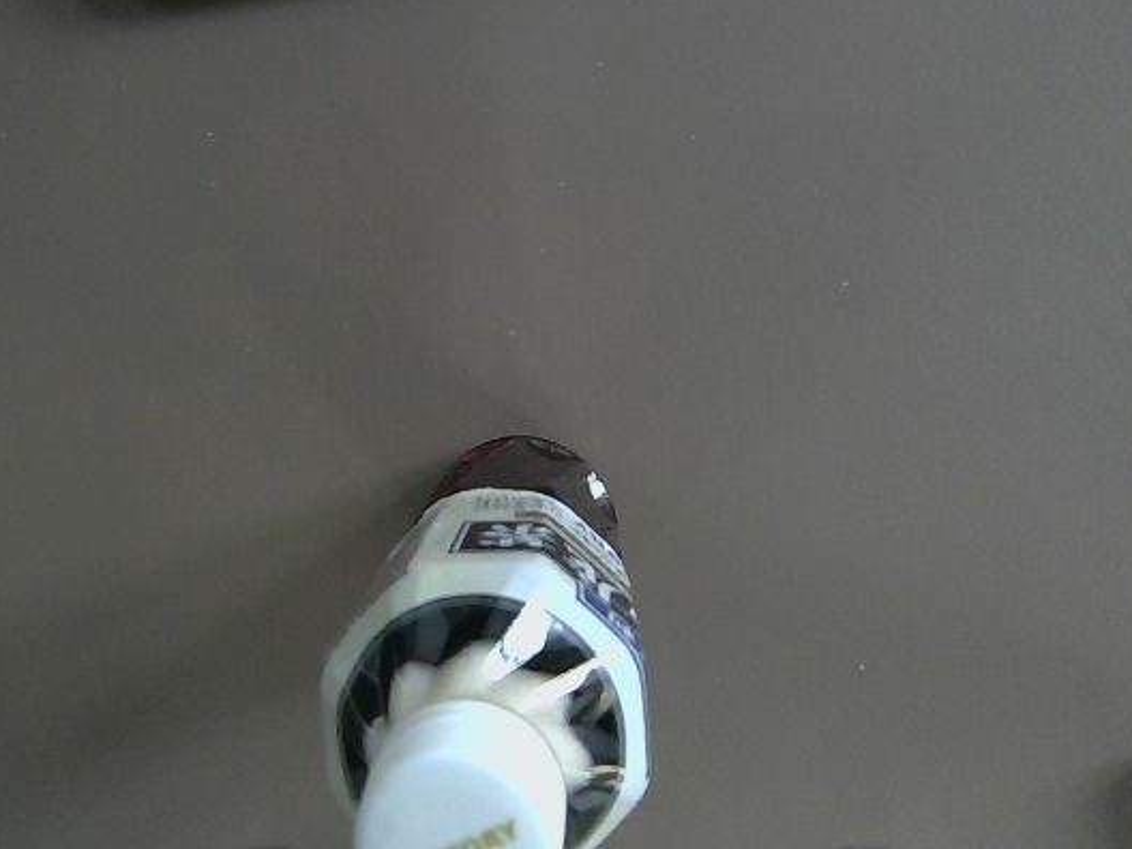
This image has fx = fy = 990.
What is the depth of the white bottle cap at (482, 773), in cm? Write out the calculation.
Real size ≈ 2.9 cm
Opposite edges: (371, 773), (560, 773)
Size in the image = 560 - 371 = 189 px
Distance from the camera = focal length · real size / size in the image = 990 · 2.9 / 189 = 15.2 cm
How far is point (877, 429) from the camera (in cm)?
34.0
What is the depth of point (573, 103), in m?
0.346
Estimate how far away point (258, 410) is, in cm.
35.8
